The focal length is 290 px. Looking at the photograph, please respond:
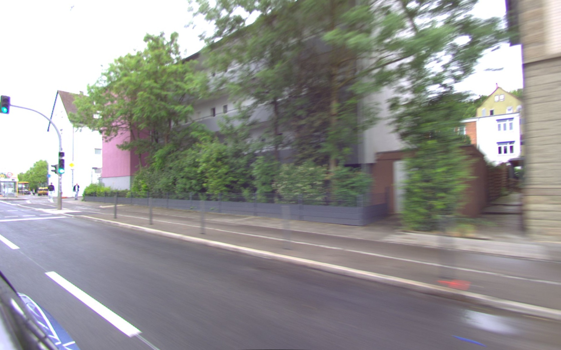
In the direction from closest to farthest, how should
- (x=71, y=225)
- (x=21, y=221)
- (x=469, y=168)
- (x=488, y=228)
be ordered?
(x=469, y=168) < (x=488, y=228) < (x=71, y=225) < (x=21, y=221)

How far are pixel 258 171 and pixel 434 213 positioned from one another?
326 inches

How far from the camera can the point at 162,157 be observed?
739 inches

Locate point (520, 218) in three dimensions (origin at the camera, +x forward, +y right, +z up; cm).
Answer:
(972, 814, -146)

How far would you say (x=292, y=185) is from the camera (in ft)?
39.4

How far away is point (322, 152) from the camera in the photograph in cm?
1090

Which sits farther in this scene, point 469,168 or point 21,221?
point 21,221

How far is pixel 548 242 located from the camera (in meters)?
7.08

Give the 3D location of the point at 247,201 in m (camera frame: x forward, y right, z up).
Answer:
(15.88, -1.56, -1.45)

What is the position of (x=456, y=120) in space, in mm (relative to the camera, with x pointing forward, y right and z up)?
(8397, 5189, 1501)

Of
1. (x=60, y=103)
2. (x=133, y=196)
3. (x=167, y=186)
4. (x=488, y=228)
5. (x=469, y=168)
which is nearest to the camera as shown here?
(x=469, y=168)

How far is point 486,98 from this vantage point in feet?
31.9

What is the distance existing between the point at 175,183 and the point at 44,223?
851 cm

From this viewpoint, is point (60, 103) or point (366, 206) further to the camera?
point (60, 103)

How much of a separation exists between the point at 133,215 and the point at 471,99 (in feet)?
48.1

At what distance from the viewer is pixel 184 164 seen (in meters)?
16.6

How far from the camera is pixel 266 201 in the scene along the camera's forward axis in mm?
13616

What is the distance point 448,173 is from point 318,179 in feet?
14.3

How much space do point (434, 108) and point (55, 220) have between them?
15678 mm

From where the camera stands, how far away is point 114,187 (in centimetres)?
2541

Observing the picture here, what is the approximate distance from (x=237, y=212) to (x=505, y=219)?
10452 millimetres

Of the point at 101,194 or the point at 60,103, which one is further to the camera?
the point at 60,103

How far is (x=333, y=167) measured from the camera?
32.9 ft
